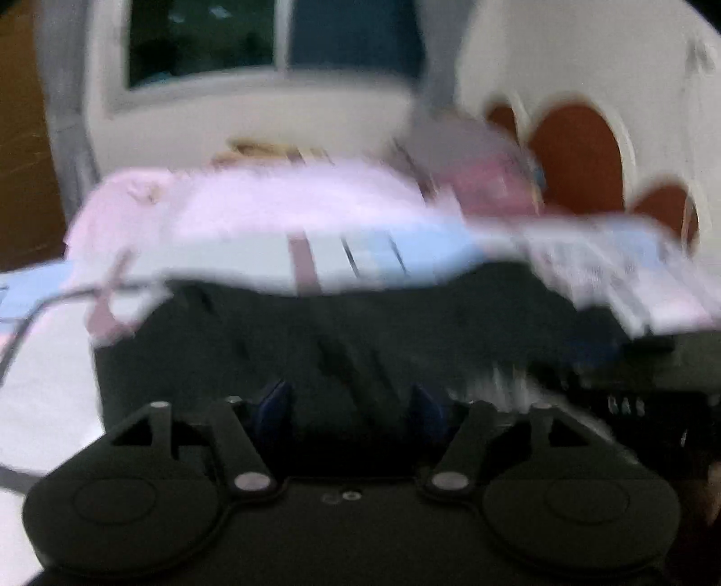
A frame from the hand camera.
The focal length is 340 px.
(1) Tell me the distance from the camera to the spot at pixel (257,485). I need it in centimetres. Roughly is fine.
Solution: Approximately 6 centimeters
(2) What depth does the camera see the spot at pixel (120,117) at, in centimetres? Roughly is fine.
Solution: Approximately 111 centimeters
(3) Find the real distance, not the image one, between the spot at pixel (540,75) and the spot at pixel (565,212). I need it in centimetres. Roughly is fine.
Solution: Approximately 72 centimeters
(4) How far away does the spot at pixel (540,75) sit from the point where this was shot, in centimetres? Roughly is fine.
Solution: Approximately 114 centimeters
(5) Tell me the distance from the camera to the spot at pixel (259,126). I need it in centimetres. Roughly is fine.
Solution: Approximately 138 centimeters
